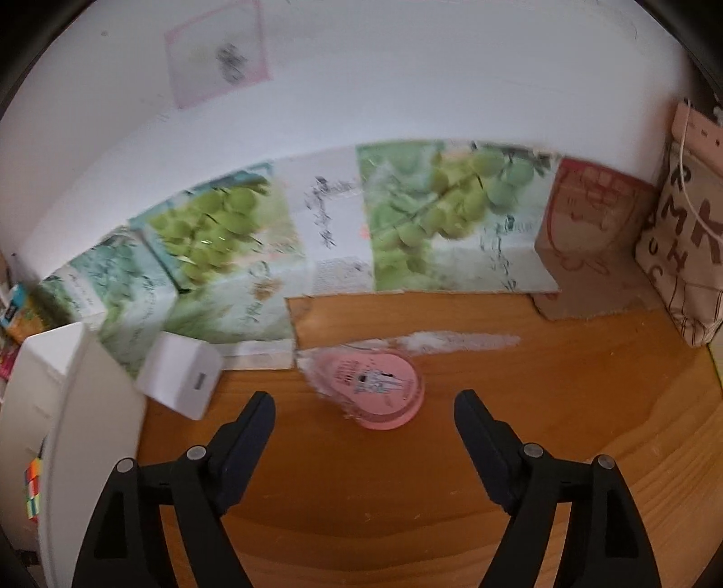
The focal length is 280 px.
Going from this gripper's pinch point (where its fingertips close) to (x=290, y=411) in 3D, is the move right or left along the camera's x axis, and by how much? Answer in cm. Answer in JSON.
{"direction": "left", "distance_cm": 4.8}

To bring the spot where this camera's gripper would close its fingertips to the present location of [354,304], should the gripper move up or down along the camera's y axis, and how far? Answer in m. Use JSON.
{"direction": "up", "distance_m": 0.047}

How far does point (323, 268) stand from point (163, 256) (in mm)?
164

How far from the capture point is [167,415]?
0.538 feet

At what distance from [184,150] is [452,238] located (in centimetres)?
22.9

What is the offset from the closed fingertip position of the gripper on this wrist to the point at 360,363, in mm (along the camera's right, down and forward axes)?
(-4, -11, 30)

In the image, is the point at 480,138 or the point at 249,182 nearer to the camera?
the point at 480,138

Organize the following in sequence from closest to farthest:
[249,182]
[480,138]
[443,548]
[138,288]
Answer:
[443,548]
[480,138]
[249,182]
[138,288]

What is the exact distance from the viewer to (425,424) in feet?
0.49

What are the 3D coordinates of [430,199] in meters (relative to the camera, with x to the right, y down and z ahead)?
(0.049, -0.090, 0.193)

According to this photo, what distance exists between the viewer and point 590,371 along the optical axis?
14.8cm

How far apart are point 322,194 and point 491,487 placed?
0.20 meters

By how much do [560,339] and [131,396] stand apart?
32.6 cm

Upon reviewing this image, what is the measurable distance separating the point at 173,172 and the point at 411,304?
0.713ft

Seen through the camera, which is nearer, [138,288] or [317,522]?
[317,522]

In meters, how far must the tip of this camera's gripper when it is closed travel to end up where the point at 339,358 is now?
0.04

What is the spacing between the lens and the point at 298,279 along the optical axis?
0.772ft

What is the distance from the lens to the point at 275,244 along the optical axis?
223 mm

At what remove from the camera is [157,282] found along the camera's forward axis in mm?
239

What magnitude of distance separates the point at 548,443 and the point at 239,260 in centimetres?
27.8

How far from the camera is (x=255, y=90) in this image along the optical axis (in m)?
0.12

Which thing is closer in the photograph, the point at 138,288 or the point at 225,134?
the point at 225,134

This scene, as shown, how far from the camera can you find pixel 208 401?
0.559 feet

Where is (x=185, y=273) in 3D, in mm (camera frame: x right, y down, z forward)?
(-182, -46, 238)

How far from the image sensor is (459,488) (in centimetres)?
12.2

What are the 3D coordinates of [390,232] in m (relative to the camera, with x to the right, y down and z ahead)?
(0.020, -0.070, 0.218)

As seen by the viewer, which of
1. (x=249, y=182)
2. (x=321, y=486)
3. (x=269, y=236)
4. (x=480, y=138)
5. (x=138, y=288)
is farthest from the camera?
(x=138, y=288)
